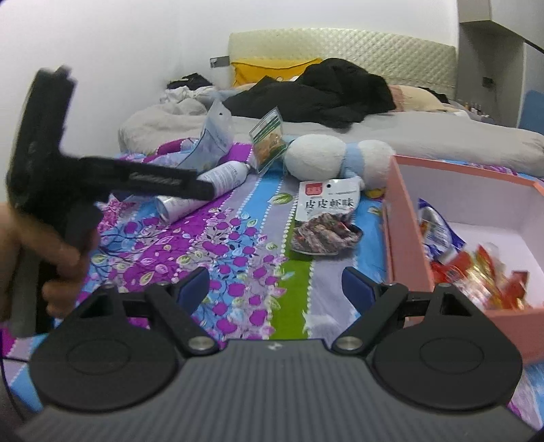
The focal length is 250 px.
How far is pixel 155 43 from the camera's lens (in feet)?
4.577

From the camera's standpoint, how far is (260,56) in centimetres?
166.9

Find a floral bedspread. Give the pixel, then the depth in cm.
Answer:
(237, 238), 40.7 cm

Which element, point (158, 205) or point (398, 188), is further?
point (158, 205)

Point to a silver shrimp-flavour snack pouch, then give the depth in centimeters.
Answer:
(323, 217), 41.1 centimeters

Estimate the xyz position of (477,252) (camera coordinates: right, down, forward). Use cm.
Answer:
(25.1, 5.3, 23.9)

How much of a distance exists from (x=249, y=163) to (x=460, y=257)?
475mm

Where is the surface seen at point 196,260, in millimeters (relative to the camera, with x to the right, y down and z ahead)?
(-120, 75, 357)

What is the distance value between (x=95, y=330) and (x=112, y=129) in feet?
5.104

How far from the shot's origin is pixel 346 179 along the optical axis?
1.543ft

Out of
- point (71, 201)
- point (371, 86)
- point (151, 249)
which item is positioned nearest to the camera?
point (71, 201)

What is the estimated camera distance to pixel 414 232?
8.55 inches

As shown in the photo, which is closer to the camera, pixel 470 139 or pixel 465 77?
pixel 470 139

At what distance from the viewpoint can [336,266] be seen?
334mm

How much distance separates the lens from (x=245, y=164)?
56.8 cm

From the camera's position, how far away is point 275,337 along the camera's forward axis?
245 millimetres

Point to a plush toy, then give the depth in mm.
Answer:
(323, 156), 460 mm

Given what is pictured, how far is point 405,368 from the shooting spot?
0.043 meters

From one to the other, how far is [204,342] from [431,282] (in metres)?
0.160

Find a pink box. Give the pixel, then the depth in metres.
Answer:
(408, 258), 0.229 metres

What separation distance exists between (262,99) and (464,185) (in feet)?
2.151
